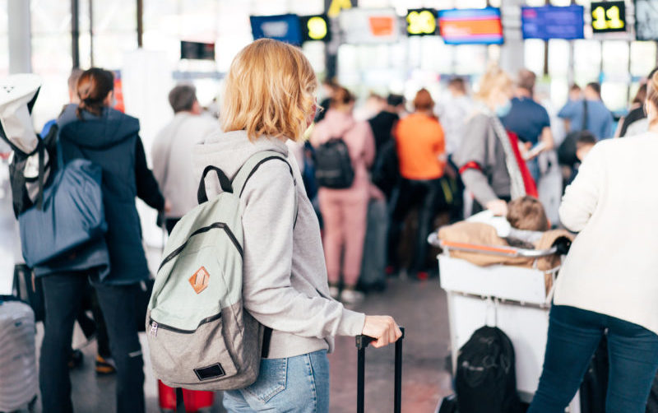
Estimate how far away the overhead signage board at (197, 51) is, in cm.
823.4
